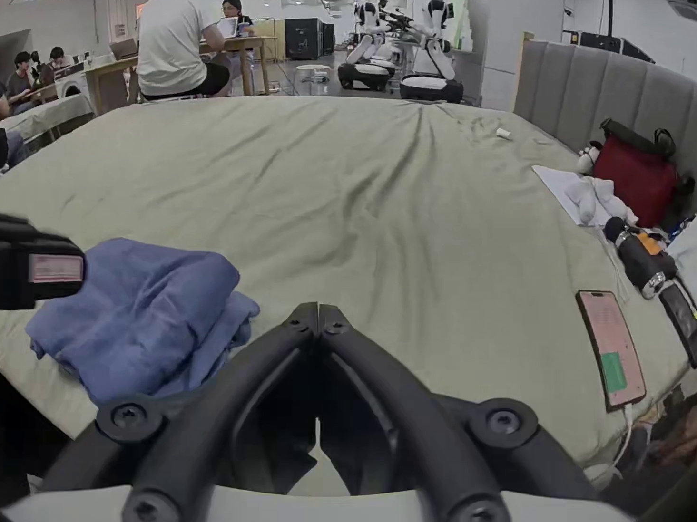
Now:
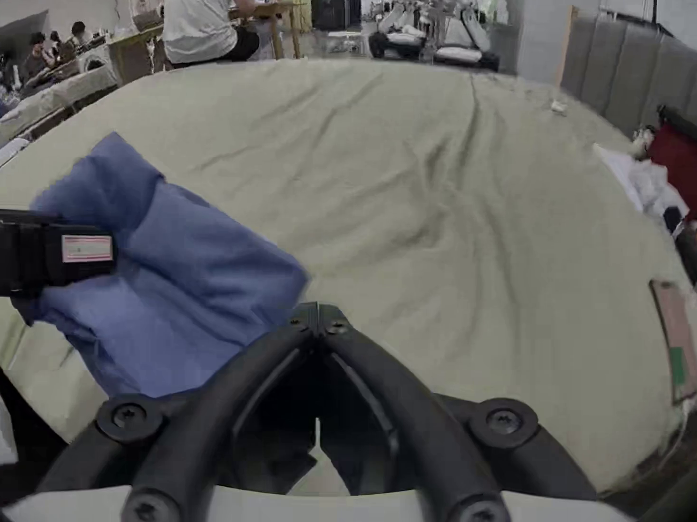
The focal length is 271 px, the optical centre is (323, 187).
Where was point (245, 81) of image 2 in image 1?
[206, 117]
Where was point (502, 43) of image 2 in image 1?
[467, 70]
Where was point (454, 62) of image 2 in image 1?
[419, 91]
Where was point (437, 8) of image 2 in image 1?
[404, 39]
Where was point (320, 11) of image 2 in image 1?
[294, 41]
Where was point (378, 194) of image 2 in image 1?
[302, 223]
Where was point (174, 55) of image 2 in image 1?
[147, 87]
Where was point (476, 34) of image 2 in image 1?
[441, 63]
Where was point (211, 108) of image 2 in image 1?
[174, 145]
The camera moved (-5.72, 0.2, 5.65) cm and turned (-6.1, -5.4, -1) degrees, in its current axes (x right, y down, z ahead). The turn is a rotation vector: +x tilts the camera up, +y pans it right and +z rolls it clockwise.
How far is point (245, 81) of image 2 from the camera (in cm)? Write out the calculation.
Match in image 1: (206, 117)
Lens distortion: too large to triangulate
Estimated depth ≈ 76.1 cm
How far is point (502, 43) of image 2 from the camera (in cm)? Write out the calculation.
Match in image 1: (467, 70)
Lens distortion: too large to triangulate
Estimated depth ≈ 260.6 cm
